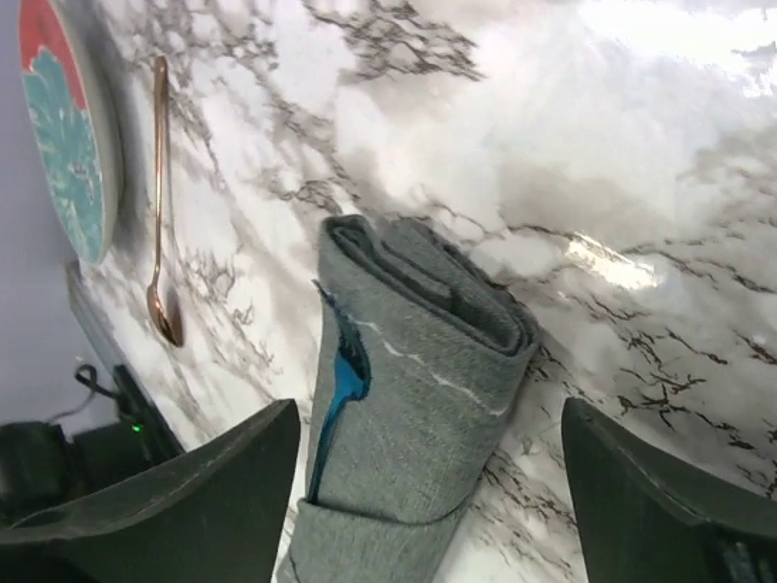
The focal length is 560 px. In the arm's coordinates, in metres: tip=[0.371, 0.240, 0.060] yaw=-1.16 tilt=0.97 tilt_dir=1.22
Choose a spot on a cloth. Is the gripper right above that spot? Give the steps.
Cloth: at (445, 342)
Spot straight below the gripper: (482, 393)
Error right in the picture ≈ -0.010 m
Error up in the picture ≈ 0.015 m
Picture right, in the arm's axes = (cos(yaw), sin(yaw)) = (cos(-1.16), sin(-1.16)) = (0.399, -0.917)
Picture up, in the arm's axes = (-sin(yaw), cos(yaw)) = (0.917, 0.399)
Move = error right × picture right + error up × picture up = -0.010 × (0.399, -0.917) + 0.015 × (0.917, 0.399) = (0.010, 0.015) m
Target = tip + move = (0.371, 0.240) + (0.010, 0.015) = (0.381, 0.255) m
Length of the move = √(0.010² + 0.015²) = 0.018 m
Lined up (within 0.02 m)? 0.018 < 0.02, so yes
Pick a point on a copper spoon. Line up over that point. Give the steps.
Copper spoon: at (169, 325)
Spot straight below the gripper: (482, 393)
Error right in the picture ≈ -0.345 m
Error up in the picture ≈ -0.042 m (as if seen from straight overhead; perspective puts the point's pixel above the landing spot)
Picture right, in the arm's axes = (cos(yaw), sin(yaw)) = (cos(-1.16), sin(-1.16)) = (0.399, -0.917)
Picture up, in the arm's axes = (-sin(yaw), cos(yaw)) = (0.917, 0.399)
Move = error right × picture right + error up × picture up = -0.345 × (0.399, -0.917) + (-0.042) × (0.917, 0.399) = (-0.176, 0.300) m
Target = tip + move = (0.371, 0.240) + (-0.176, 0.300) = (0.195, 0.540) m
Length of the move = √((-0.176)² + 0.300²) = 0.348 m
Lined up before the move (within 0.02 m)? 0.348 ≥ 0.02, so no
